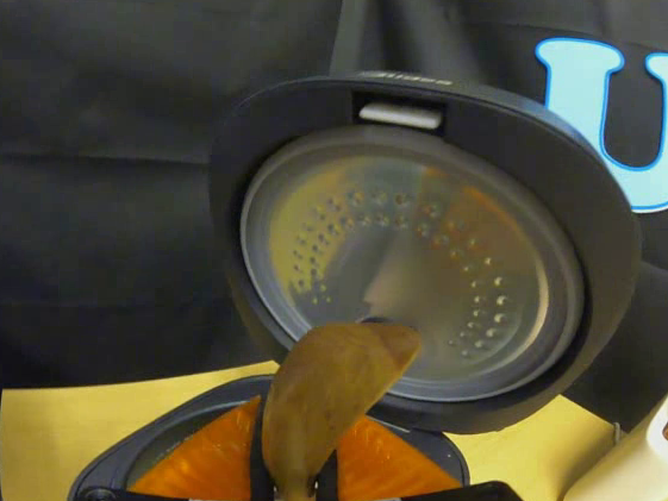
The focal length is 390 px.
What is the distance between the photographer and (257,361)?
3.712 feet

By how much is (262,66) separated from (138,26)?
0.34 meters

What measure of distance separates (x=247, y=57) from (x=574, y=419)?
112.3 cm

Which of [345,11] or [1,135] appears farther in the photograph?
[345,11]

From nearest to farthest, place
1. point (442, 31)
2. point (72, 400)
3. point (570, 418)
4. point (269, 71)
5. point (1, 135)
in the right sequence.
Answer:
point (72, 400) < point (570, 418) < point (1, 135) < point (442, 31) < point (269, 71)

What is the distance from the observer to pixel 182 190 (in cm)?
86.3

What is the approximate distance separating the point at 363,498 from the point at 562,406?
2.105ft

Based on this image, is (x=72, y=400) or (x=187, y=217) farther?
(x=187, y=217)

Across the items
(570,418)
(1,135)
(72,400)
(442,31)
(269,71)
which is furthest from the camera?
(269,71)

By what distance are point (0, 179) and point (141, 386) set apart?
0.63 meters

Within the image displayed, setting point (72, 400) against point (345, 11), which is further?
point (345, 11)

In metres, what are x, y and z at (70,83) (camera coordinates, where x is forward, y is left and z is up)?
(0.618, 0.573, 0.416)

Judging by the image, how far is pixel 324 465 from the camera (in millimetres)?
90

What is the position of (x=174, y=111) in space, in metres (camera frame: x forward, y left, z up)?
(0.786, 0.369, 0.371)

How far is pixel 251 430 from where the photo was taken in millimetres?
106

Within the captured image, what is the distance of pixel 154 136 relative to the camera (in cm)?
78.2

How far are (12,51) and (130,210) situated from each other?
1.773 ft

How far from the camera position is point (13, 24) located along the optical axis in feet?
1.51

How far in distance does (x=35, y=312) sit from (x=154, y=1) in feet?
3.04

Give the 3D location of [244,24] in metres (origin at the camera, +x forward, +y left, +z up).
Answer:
(0.791, 0.211, 0.650)

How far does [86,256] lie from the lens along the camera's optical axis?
77.8 centimetres

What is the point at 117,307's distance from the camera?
85.7 centimetres

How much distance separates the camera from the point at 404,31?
2.721ft
